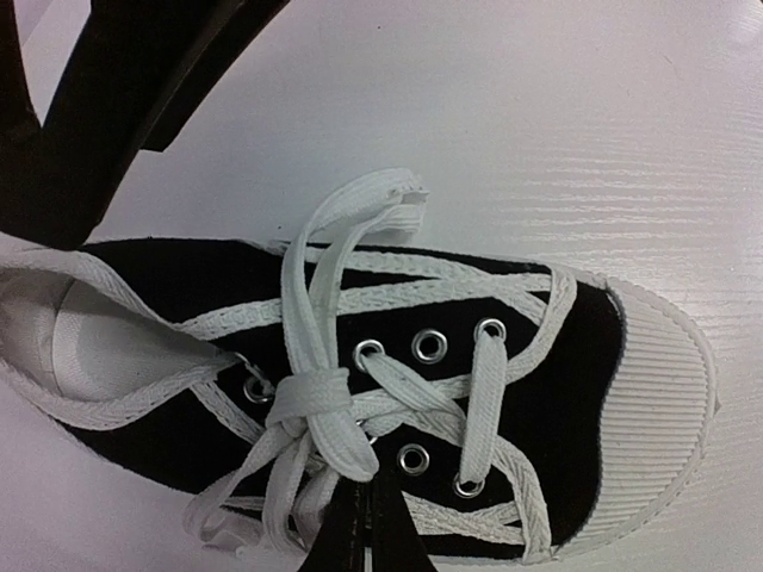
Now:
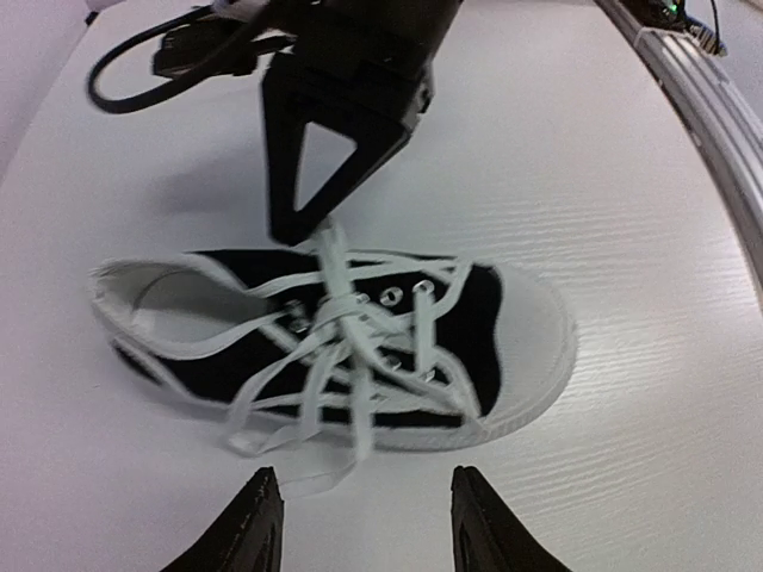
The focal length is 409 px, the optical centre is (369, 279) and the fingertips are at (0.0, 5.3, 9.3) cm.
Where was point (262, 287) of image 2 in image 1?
[196, 323]
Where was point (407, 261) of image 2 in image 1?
[469, 275]
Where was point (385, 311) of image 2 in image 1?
[416, 373]
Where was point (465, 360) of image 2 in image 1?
[539, 463]
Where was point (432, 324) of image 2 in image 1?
[497, 396]
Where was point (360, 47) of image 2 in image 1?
out of view
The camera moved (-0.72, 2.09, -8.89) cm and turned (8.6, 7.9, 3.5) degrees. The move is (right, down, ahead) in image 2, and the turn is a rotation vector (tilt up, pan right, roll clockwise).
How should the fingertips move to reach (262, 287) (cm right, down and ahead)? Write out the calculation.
In image 1: (196, 323)
Lens distortion: small
Without the rotation = (196, 323) rotated by (-8.6, -7.9, -3.5) degrees = (123, 406)
Parallax in x = 123 - 262 = -139 px
Pixels from centre = 123 - 369 = -246 px
Depth = (focal length · move right - pixels from centre · move ahead) / parallax = (409 · (-0.72) - (-246) · (-8.89)) / (-139) = (-294.48 - 2186.94) / (-139) = -2481.42 / (-139) = 17.9 cm
Right of the camera ≈ -4.8 cm
Down from the camera ≈ 0.4 cm
From the fingertips = (right, down, depth) - fingertips = (-4.8, 0.4, 17.9) - (0.0, 5.3, 9.3) = (-4.8, -4.9, 8.6) cm
Would closing now pinch that exact spot? no
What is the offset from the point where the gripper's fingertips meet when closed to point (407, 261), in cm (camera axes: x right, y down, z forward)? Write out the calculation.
In image 1: (469, 275)
Lens distortion: small
Without the rotation = (469, 275) rotated by (-8.6, -7.9, -3.5) degrees = (413, 332)
Parallax in y = 332 - 261 = 71 px
Pixels from centre = 332 - 279 = 53 px
Depth = (focal length · move down - pixels from centre · move ahead) / parallax = (409 · 2.09 - 53 · (-8.89)) / 71 = (854.81 - (-471.17)) / 71 = 1325.98 / 71 = 18.7 cm
Right of the camera = (x - centre x) · depth / focal length = (407 - 369) · 18.7 / 409 = 1.7 cm
Down from the camera = (y - centre y) · depth / focal length = (261 - 279) · 18.7 / 409 = -0.8 cm
From the fingertips = (right, down, depth) - fingertips = (1.7, -0.8, 18.7) - (0.0, 5.3, 9.3) = (1.7, -6.1, 9.4) cm
Would closing now pinch that exact spot? no
